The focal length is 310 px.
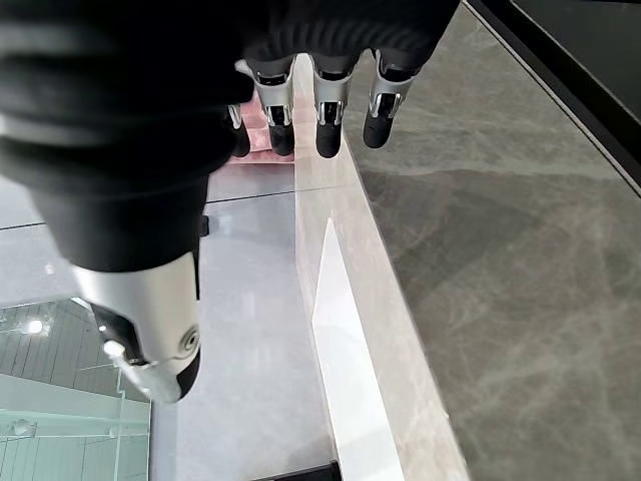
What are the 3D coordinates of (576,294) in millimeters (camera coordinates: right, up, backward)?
(102, -14, -118)

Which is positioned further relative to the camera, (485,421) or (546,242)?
(546,242)

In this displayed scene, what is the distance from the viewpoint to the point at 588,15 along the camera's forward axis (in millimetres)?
198

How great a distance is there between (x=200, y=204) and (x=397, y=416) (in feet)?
0.449

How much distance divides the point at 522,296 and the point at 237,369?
57.6 centimetres

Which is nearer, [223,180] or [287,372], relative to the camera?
[287,372]

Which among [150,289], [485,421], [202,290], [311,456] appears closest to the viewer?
[150,289]

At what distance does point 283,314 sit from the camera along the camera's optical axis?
67.4 cm

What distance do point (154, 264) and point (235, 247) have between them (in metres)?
0.725

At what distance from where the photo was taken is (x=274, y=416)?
1.849ft

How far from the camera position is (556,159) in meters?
0.153

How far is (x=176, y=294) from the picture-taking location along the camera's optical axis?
7.4 cm

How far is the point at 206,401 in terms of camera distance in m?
0.585

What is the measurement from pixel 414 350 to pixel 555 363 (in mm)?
45

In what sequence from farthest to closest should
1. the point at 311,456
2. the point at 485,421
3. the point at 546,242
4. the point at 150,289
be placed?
the point at 311,456 → the point at 546,242 → the point at 485,421 → the point at 150,289

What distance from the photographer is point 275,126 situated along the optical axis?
5.78 inches

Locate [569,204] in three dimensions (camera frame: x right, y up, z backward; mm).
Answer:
(117, 23, -139)

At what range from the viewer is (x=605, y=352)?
0.354ft

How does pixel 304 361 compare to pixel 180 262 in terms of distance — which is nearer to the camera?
pixel 180 262

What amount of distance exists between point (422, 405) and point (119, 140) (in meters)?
0.122

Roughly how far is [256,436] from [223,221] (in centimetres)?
50.0

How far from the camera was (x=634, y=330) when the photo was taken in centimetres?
11.2

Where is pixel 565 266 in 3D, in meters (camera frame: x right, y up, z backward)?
(0.102, -0.004, -0.124)
